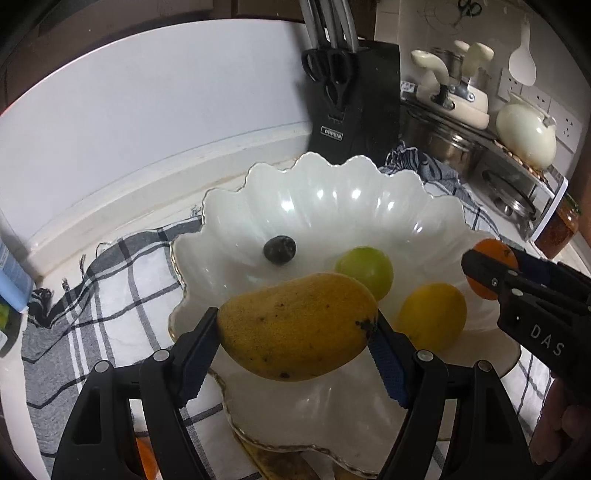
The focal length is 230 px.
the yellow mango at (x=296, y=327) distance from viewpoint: 8.6 centimetres
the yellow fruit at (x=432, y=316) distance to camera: 13.1 centimetres
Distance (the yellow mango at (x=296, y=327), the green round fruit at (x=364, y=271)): 9.5 centimetres
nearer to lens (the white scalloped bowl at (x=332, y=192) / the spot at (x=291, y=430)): the spot at (x=291, y=430)
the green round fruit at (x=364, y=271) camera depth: 16.4 centimetres
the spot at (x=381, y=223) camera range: 24.8 centimetres
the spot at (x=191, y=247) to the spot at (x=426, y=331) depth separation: 2.2 centimetres
